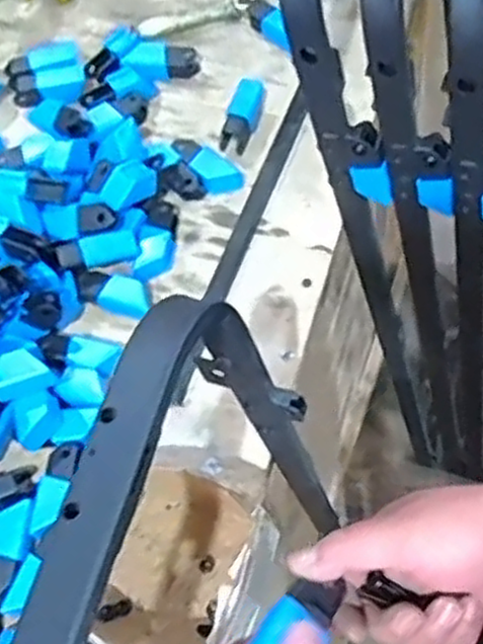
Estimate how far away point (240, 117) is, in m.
0.82
